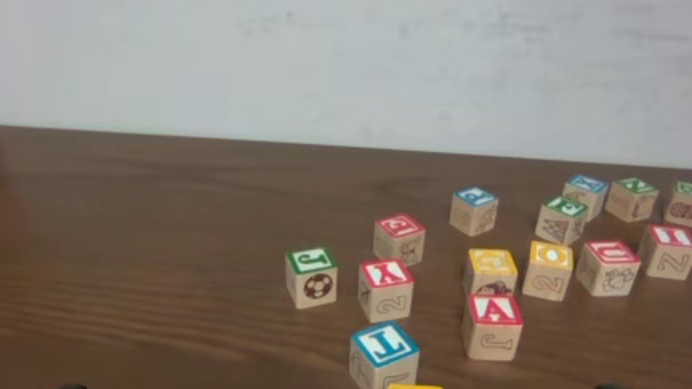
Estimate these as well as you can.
> What's the depth of the point at (149, 351) in this frame? A rough figure will do.
325 mm.
> What's the depth of the point at (332, 47) in this frame? A rough figure will do.
583 mm.
> between the point at (144, 28) and the point at (37, 304) which is further from camera
The point at (144, 28).
> depth of the point at (52, 93)
A rough figure will do.
646 mm.
> how far is the point at (52, 93) from the point at (332, 47) in real life
A rough figure will do.
358 mm.
> Camera-to-point at (104, 98) range? A rough figure will do.
641 mm.
> If I drew a straight line from the point at (104, 98) to the point at (144, 28), how long would it be? A rough figure will do.
107 mm.
